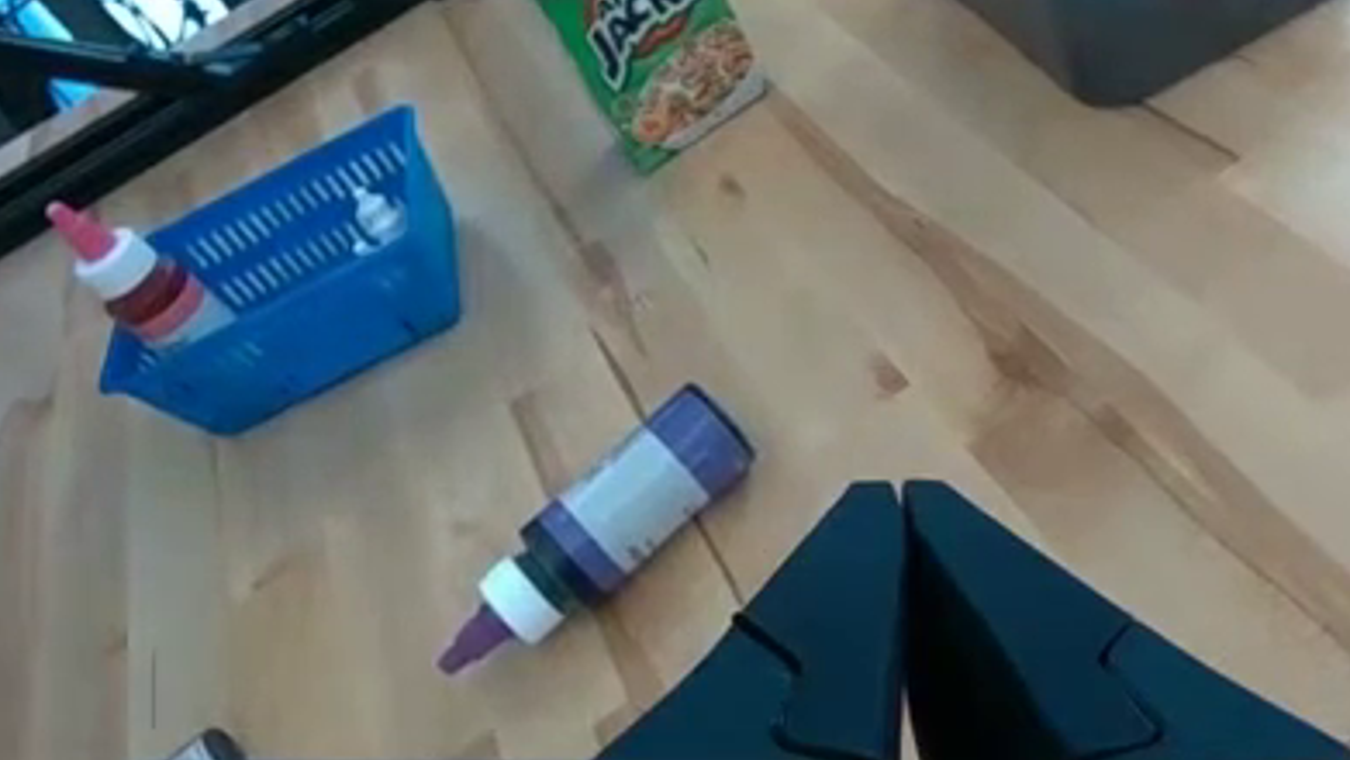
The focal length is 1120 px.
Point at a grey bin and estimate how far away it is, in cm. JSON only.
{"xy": [1120, 15], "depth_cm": 40.3}
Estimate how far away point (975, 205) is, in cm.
43.3
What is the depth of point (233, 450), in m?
0.50
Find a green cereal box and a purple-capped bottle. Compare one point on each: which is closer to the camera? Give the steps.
Green cereal box: at (647, 25), depth ≈ 48.1 cm
Purple-capped bottle: at (675, 464), depth ≈ 36.1 cm
Comparison: 36.1 < 48.1
Closer to the camera: purple-capped bottle
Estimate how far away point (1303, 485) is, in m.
0.31
